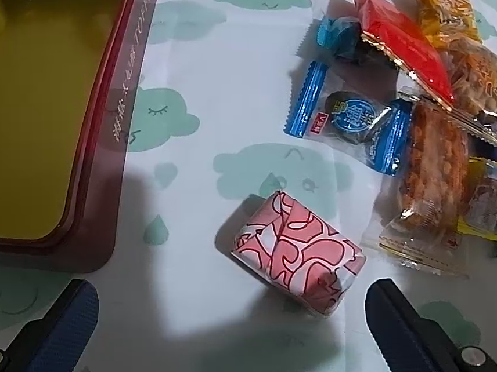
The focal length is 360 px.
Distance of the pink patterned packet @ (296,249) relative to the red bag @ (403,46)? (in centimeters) Looks like 11.1 centimeters.
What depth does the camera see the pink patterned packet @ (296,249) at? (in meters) Roughly 0.136 meters from the viewpoint.
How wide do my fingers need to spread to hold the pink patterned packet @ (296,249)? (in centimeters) Best guess: 3.3 centimeters.
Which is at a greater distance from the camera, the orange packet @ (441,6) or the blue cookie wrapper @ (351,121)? It would be the orange packet.
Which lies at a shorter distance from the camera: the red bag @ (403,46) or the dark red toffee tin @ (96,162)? Pretty sure it's the dark red toffee tin.
